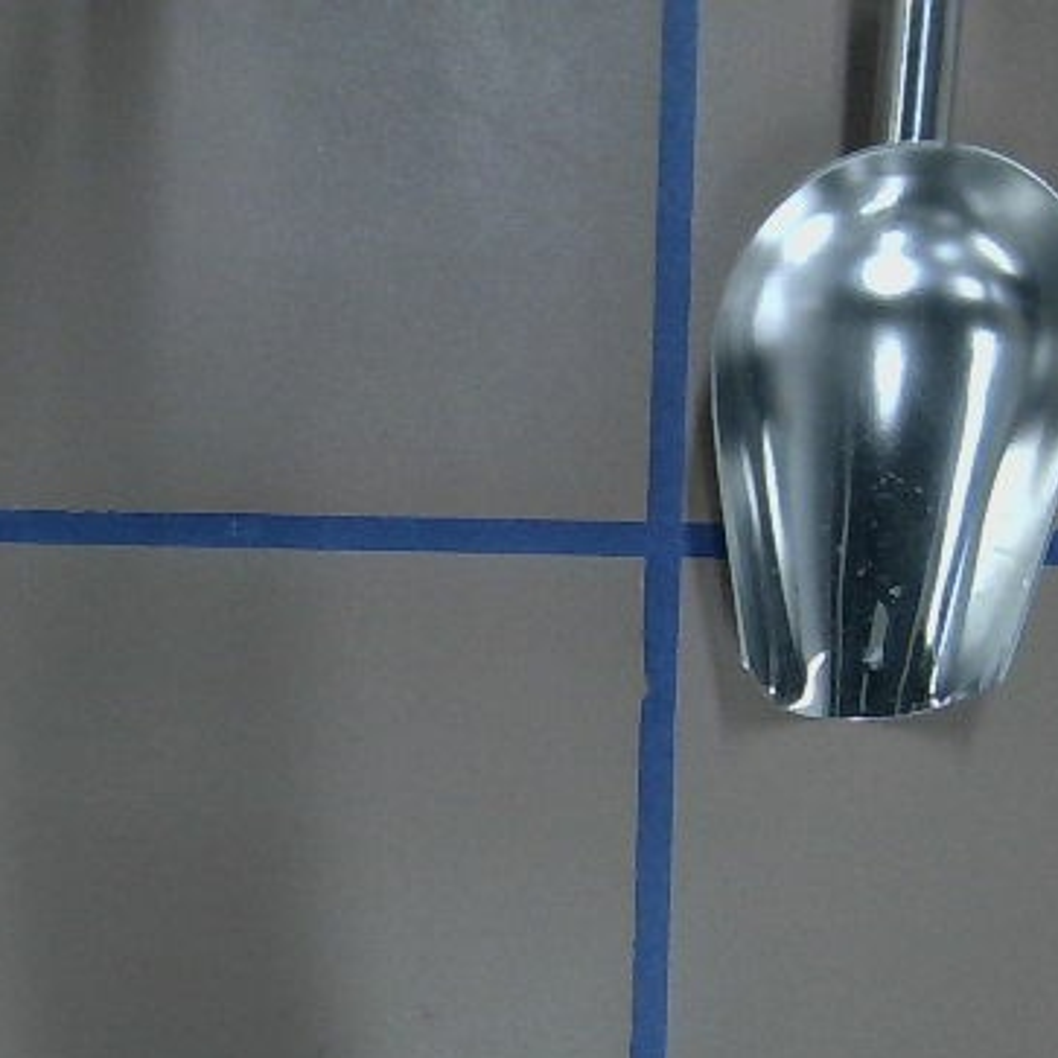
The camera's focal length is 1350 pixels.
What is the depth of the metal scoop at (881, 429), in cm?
34.2
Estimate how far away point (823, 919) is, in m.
0.382
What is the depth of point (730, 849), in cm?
38.4
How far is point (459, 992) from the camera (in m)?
0.388
